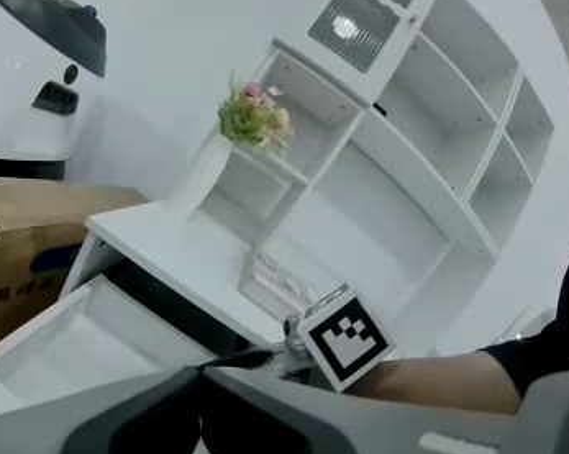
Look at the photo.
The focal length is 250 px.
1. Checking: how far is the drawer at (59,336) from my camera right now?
Around 25.5 cm.
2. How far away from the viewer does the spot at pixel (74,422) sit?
Around 4.1 cm.
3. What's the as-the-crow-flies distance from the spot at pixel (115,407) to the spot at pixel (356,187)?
Around 100.3 cm.
